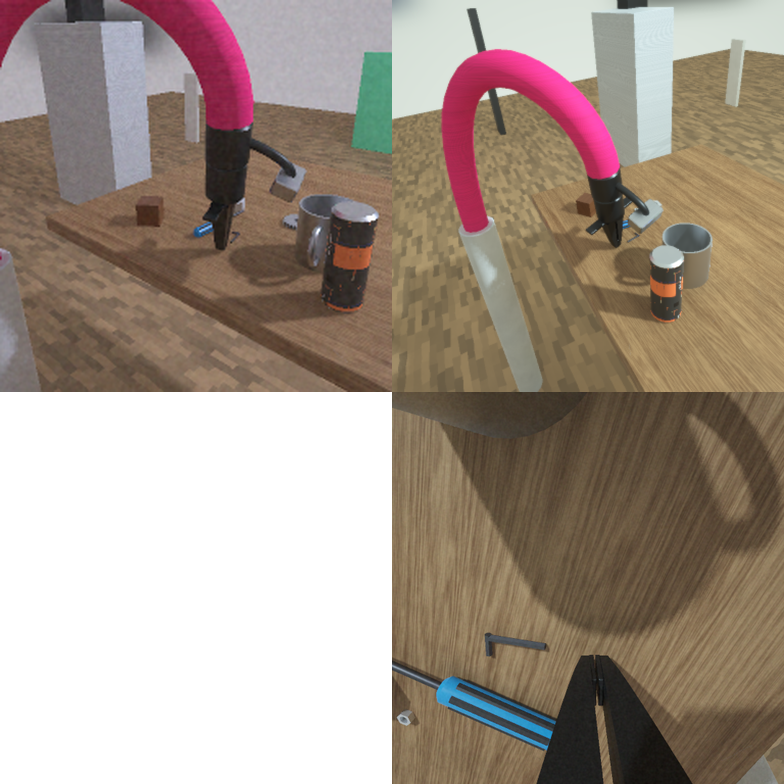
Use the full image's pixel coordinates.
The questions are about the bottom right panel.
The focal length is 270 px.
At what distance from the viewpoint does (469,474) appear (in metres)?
0.122

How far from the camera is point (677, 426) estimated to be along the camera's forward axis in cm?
10.7

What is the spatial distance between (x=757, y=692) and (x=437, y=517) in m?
0.188

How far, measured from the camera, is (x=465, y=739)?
0.193 metres

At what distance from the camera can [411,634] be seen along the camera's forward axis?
16.3cm

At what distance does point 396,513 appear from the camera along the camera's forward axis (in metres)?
0.134

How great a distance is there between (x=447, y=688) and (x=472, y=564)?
0.077 m

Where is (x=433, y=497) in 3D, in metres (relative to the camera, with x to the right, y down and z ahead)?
(-0.076, -0.044, 0.128)

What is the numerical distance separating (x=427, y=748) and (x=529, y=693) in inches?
4.43

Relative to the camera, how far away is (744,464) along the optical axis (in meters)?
0.109

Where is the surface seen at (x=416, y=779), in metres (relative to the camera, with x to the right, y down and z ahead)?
(-0.147, 0.163, 0.222)

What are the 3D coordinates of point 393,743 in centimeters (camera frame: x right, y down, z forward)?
(-15.6, 12.5, 20.8)

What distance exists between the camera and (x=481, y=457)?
0.391 ft

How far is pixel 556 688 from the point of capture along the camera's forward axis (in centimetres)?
16.4

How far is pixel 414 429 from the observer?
0.386 ft
